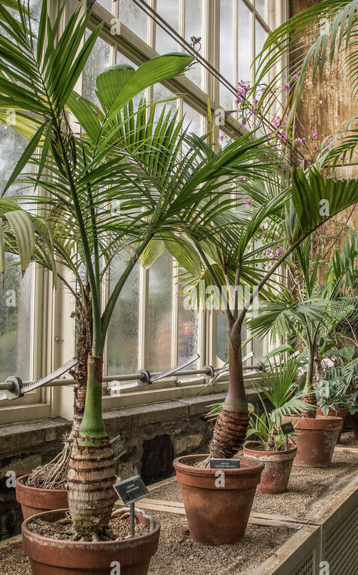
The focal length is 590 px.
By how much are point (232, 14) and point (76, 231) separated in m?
3.49

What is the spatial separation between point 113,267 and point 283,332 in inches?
34.8

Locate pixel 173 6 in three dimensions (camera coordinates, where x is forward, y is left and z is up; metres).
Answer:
(3.54, 0.03, 1.62)

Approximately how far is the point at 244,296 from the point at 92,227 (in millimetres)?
1147

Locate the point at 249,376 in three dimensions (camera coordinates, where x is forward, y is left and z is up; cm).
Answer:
(416, -51, -64)

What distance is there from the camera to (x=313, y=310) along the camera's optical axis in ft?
7.94

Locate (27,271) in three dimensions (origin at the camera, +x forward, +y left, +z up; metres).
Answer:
(2.31, 0.58, 0.06)

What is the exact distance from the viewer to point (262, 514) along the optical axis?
200cm

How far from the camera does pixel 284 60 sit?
5.38 meters

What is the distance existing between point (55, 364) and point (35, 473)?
622 millimetres

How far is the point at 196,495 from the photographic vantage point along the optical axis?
67.4 inches

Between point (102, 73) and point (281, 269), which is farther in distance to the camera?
point (281, 269)

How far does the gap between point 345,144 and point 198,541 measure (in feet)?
5.06

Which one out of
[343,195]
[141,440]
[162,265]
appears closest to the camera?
[343,195]

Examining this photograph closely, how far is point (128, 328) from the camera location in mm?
2879

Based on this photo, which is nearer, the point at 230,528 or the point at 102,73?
the point at 102,73

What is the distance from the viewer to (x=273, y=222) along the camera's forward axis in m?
2.36

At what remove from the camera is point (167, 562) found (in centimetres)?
159

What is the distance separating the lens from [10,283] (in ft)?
7.25

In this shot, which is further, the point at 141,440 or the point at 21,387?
the point at 141,440

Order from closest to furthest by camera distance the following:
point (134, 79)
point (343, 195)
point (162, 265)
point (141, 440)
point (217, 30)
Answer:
point (134, 79)
point (343, 195)
point (141, 440)
point (162, 265)
point (217, 30)

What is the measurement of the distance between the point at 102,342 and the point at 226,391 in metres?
2.61

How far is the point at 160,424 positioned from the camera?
2.83m
